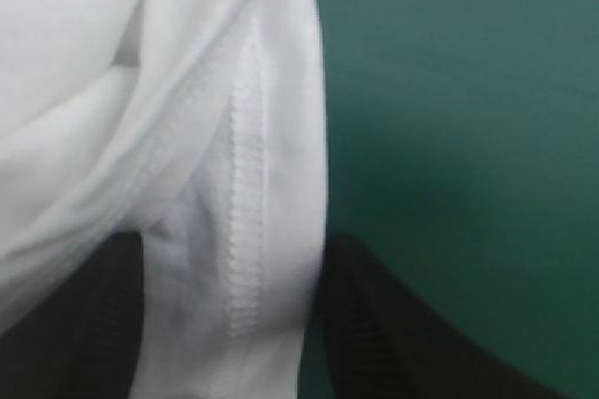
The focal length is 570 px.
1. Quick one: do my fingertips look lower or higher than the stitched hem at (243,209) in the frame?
Lower
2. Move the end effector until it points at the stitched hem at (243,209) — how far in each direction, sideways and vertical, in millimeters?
Right: 2 mm, then up: 20 mm
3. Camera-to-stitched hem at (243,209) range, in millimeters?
109 mm
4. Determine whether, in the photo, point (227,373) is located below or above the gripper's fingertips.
Below
